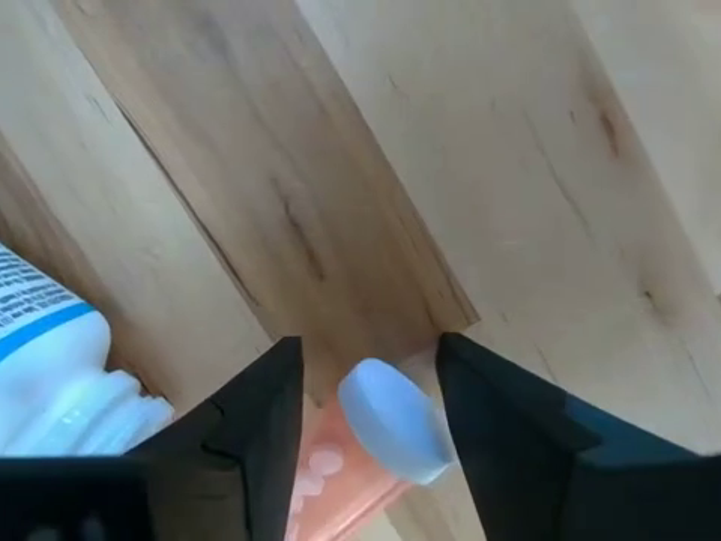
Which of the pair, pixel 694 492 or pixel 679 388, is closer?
pixel 694 492

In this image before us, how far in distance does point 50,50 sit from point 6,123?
0.020 m

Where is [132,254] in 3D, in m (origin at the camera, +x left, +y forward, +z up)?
(0.054, 0.112, 0.004)

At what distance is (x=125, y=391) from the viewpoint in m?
0.099

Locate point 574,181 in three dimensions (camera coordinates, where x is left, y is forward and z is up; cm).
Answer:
(-4.5, 10.5, 1.9)

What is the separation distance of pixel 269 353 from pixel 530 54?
79 mm

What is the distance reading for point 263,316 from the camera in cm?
11.4

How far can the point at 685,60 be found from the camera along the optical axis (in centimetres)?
9.8

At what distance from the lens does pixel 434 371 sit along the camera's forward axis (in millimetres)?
115

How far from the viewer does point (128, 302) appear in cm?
11.5

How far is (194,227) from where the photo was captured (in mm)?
110

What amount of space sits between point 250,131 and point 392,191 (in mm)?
34

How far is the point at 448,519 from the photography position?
0.412ft

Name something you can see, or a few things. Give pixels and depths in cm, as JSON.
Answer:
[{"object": "pale cap", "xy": [368, 436], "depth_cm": 10.3}]

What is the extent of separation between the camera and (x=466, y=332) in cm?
11.3

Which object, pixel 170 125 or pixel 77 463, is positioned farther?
pixel 170 125

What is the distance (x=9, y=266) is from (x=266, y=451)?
7.1 centimetres

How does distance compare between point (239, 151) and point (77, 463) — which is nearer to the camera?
point (77, 463)
